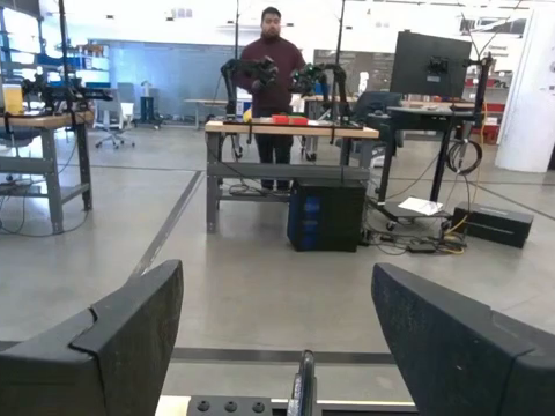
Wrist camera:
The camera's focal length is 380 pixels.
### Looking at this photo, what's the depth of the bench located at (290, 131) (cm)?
Estimated at 212.6 cm.

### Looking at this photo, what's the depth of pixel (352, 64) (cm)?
Estimated at 435.9 cm.

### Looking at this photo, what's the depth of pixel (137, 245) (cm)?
Estimated at 232.9 cm.

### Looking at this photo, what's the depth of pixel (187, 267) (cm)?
Estimated at 209.4 cm.

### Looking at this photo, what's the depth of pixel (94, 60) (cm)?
Estimated at 461.9 cm.

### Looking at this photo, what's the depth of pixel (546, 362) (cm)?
Estimated at 5.9 cm.

